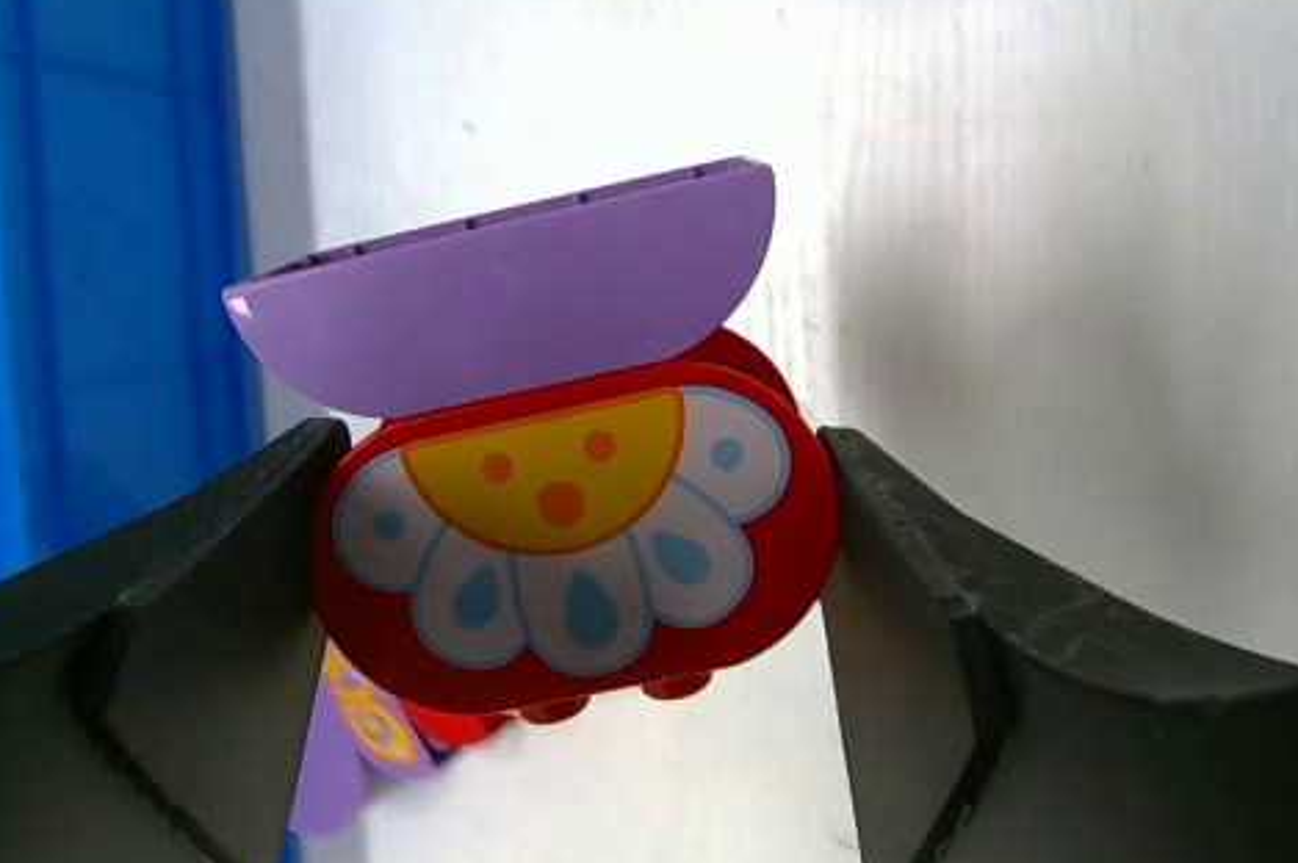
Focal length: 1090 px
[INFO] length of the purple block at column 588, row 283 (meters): 0.059
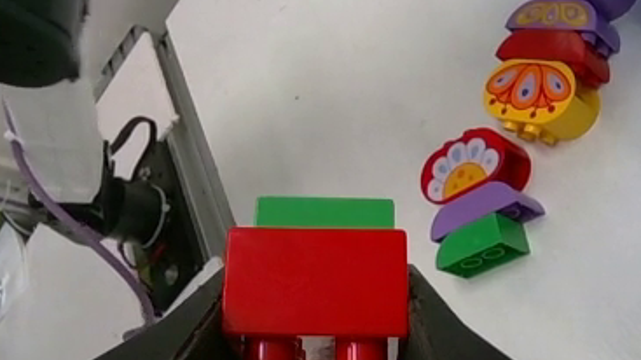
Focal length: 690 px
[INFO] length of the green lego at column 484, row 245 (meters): 0.055
